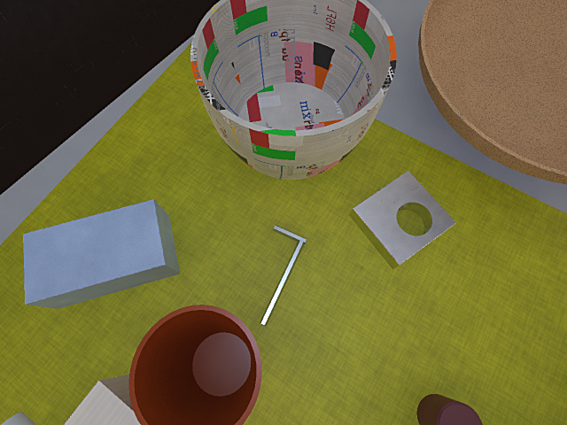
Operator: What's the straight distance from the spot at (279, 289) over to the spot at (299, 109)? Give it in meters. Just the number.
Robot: 0.186
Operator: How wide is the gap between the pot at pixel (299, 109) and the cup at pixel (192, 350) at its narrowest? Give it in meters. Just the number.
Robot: 0.115
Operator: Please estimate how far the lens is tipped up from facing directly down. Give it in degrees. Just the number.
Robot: 20
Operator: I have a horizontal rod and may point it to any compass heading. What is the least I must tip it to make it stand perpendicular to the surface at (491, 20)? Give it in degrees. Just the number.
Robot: 56
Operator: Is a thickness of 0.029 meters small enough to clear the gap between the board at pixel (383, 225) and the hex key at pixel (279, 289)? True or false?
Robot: true
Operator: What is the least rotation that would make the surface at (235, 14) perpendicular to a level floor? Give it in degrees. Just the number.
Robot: 1
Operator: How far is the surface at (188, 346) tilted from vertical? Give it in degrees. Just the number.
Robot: 8
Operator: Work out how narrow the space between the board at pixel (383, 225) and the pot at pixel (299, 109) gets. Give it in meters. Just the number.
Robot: 0.040
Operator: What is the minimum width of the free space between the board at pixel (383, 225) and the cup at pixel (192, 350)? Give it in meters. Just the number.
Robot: 0.132
